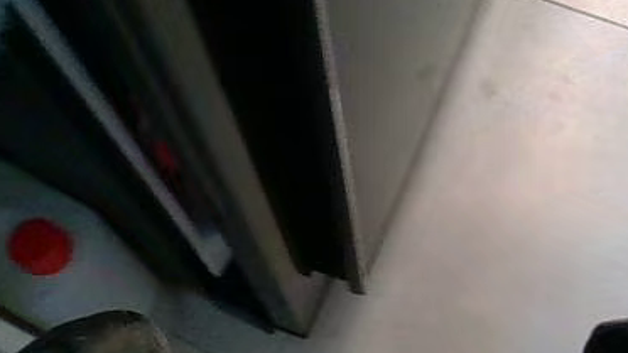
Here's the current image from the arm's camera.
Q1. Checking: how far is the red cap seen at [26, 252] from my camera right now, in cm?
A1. 49.7

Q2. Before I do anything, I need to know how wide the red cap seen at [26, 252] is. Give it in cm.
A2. 4.5

